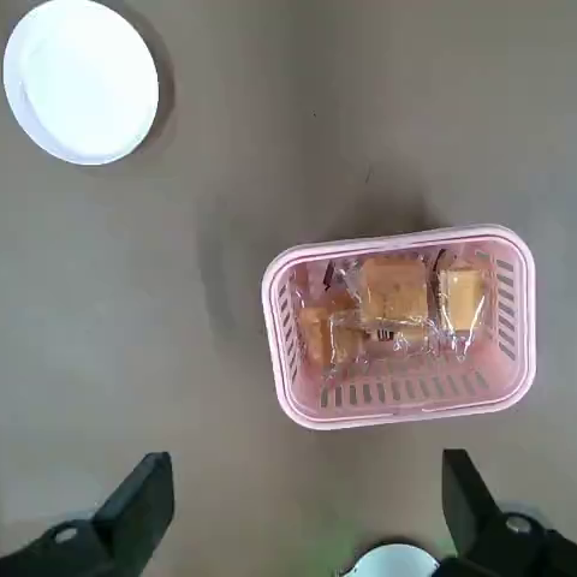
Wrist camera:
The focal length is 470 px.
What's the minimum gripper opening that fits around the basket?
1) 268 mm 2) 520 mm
1
